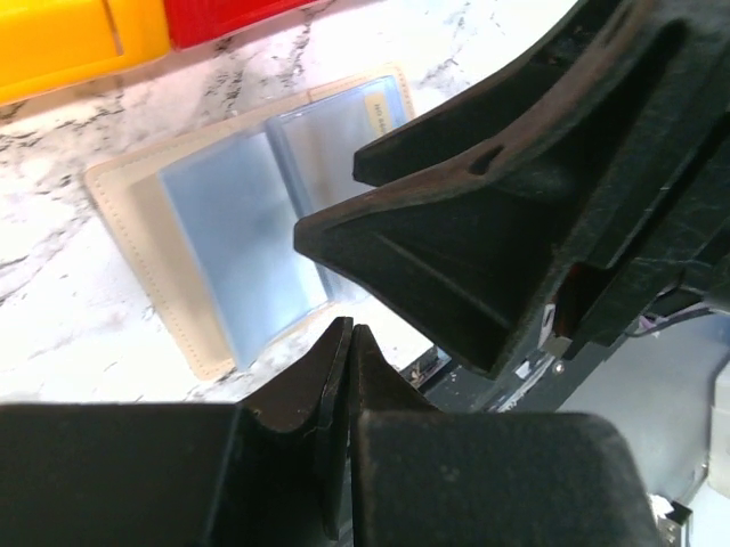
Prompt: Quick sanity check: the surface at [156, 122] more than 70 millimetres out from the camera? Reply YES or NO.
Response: YES

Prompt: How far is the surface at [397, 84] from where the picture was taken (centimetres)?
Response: 23.5 centimetres

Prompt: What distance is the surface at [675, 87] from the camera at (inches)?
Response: 2.7 inches

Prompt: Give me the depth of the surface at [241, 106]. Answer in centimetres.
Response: 19.2 centimetres

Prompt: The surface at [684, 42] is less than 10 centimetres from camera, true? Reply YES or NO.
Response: YES

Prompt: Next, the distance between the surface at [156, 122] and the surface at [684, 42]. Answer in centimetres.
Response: 17.3 centimetres

